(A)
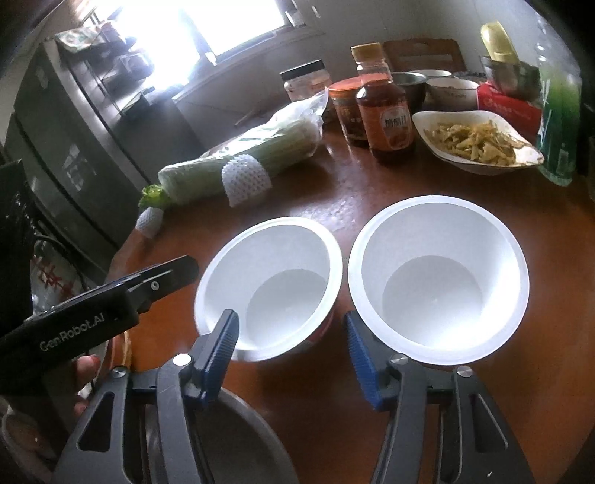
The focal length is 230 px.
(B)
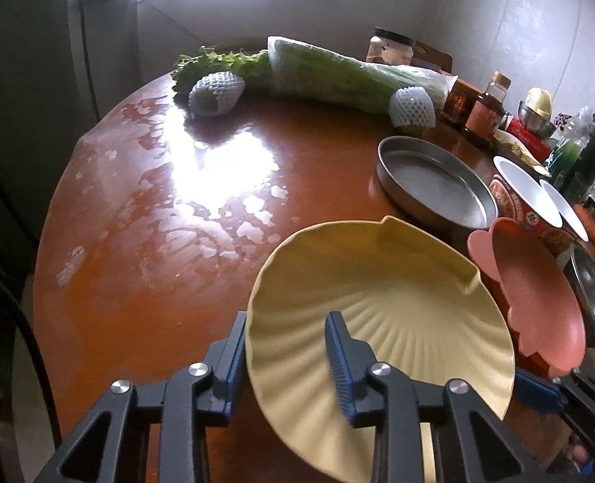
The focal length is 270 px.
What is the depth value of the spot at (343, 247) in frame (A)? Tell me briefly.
It's 8.1 inches away.
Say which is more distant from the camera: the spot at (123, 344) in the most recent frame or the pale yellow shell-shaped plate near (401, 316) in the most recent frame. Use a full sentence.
The more distant is the pale yellow shell-shaped plate near (401, 316) in the most recent frame.
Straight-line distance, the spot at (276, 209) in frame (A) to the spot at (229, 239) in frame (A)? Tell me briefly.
Just about 2.7 inches.
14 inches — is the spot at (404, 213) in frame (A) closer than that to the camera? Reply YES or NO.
YES
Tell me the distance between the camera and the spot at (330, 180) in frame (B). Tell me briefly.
I'd say 8.6 inches.
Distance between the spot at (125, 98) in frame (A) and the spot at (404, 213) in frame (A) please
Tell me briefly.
That's roughly 46.9 inches.
